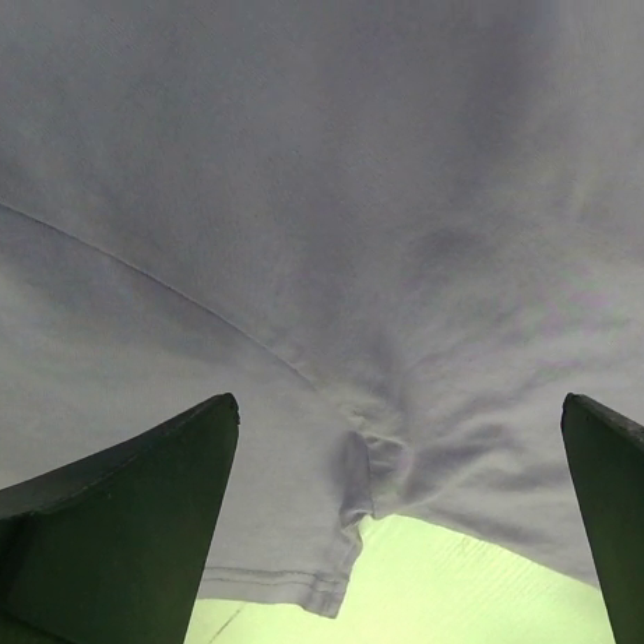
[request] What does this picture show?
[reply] It shows a close view of a grey piece of clothing, probably a T-shirt, spread over a pale greenish surface, with two dark gripper fingers reaching in from the lower corners.
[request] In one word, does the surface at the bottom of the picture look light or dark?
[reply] Light
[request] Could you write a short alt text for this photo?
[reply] A grey garment with a visible seam and hem lies on a pale surface between two dark gripper fingers.
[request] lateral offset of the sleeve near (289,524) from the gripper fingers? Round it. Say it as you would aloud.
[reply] left four centimetres
